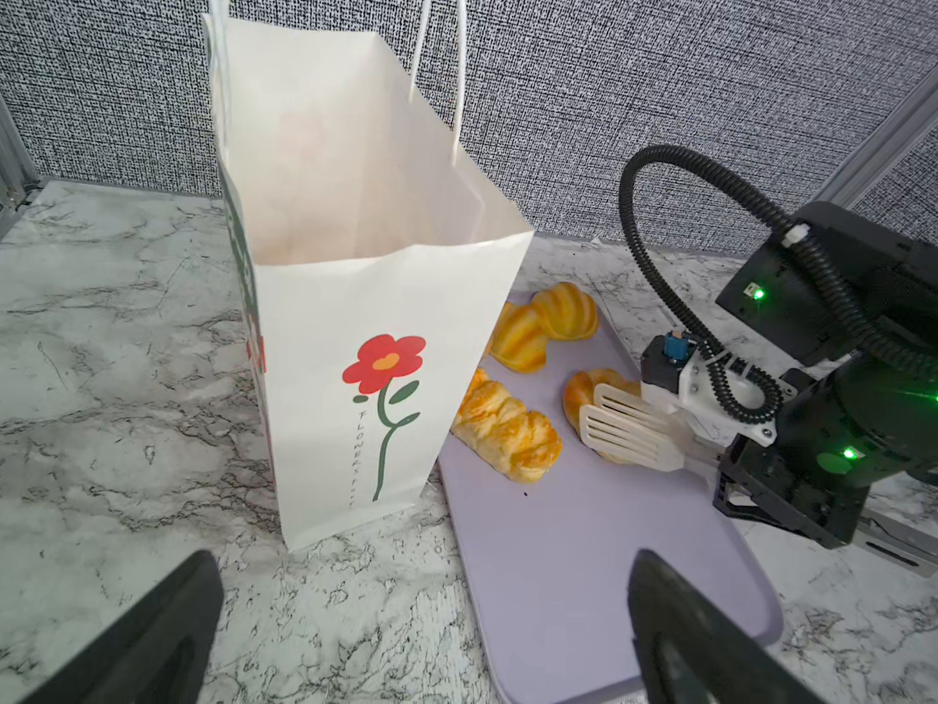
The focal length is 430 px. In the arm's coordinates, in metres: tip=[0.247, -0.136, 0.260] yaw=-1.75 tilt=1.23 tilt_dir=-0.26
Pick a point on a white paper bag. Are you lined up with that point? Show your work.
White paper bag: at (373, 308)
Where the gripper would land, going straight down: (331, 691)
Error right in the image: about -0.014 m, after correcting for the viewing angle (in raw pixels, the point is right of the landing spot)
Error up in the image: about 0.086 m
Image right, in the arm's axes = (cos(yaw), sin(yaw)) = (cos(-1.75), sin(-1.75)) = (-0.178, -0.984)
Image up, in the arm's axes = (-sin(yaw), cos(yaw)) = (0.984, -0.178)
Move = error right * image right + error up * image up = -0.014 * (-0.178, -0.984) + 0.086 * (0.984, -0.178) = (0.087, -0.002) m
New position = tip + move = (0.247, -0.136) + (0.087, -0.002) = (0.334, -0.138) m
Distance to move = sqrt(0.087^2 + (-0.002)^2) = 0.087 m
Lined up (within 0.02 m)? 0.087 >= 0.02, so no
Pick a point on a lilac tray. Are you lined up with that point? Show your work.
Lilac tray: at (584, 567)
Where the gripper would land, going straight down: (331, 691)
Error right in the image: about 0.195 m
Error up in the image: about 0.078 m
Image right, in the arm's axes = (cos(yaw), sin(yaw)) = (cos(-1.75), sin(-1.75)) = (-0.178, -0.984)
Image up, in the arm's axes = (-sin(yaw), cos(yaw)) = (0.984, -0.178)
Move = error right * image right + error up * image up = 0.195 * (-0.178, -0.984) + 0.078 * (0.984, -0.178) = (0.042, -0.206) m
New position = tip + move = (0.247, -0.136) + (0.042, -0.206) = (0.289, -0.342) m
Distance to move = sqrt(0.042^2 + (-0.206)^2) = 0.210 m
Lined up (within 0.02 m)? 0.210 >= 0.02, so no
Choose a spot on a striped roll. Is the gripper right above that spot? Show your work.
Striped roll: at (508, 429)
Where the gripper would land, going straight down: (331, 691)
Error right in the image: about 0.126 m
Error up in the image: about 0.165 m
Image right, in the arm's axes = (cos(yaw), sin(yaw)) = (cos(-1.75), sin(-1.75)) = (-0.178, -0.984)
Image up, in the arm's axes = (-sin(yaw), cos(yaw)) = (0.984, -0.178)
Move = error right * image right + error up * image up = 0.126 * (-0.178, -0.984) + 0.165 * (0.984, -0.178) = (0.140, -0.153) m
New position = tip + move = (0.247, -0.136) + (0.140, -0.153) = (0.387, -0.289) m
Distance to move = sqrt(0.140^2 + (-0.153)^2) = 0.207 m
Lined up (within 0.02 m)? 0.207 >= 0.02, so no
